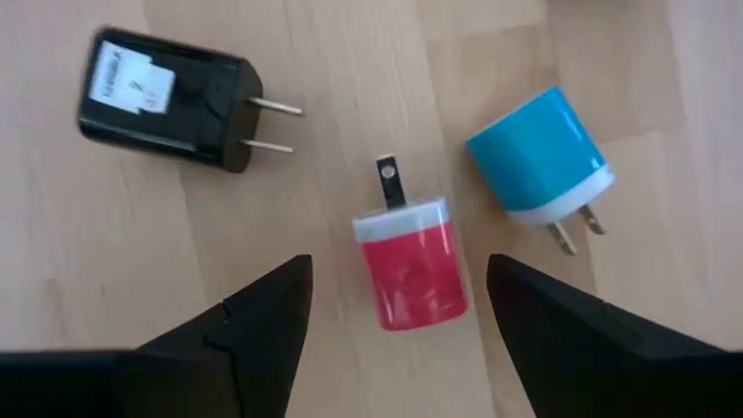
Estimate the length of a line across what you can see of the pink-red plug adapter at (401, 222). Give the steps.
Actual span ≈ 5.7 cm
Edge pixels: (383, 155), (430, 324)
Span in the image = √((430 − 383)² + (324 − 155)²) = 175 px
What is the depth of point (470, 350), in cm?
13.8
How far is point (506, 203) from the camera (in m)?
0.123
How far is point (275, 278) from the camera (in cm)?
8.8
